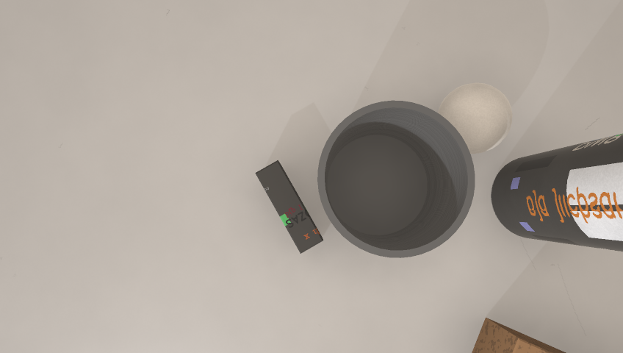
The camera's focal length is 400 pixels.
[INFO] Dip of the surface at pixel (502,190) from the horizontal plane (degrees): 90 degrees
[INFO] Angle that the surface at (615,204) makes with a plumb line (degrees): 0 degrees
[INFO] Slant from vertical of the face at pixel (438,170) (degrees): 4 degrees
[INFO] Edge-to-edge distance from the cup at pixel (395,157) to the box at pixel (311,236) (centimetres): 1.0 centimetres
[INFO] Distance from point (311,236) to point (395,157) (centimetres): 7.8 centimetres
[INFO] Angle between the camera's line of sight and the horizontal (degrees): 86 degrees
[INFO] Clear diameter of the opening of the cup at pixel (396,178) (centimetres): 7.3 centimetres
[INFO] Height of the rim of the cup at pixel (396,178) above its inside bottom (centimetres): 5.9 centimetres
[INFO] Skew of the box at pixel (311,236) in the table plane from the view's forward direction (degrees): 31 degrees
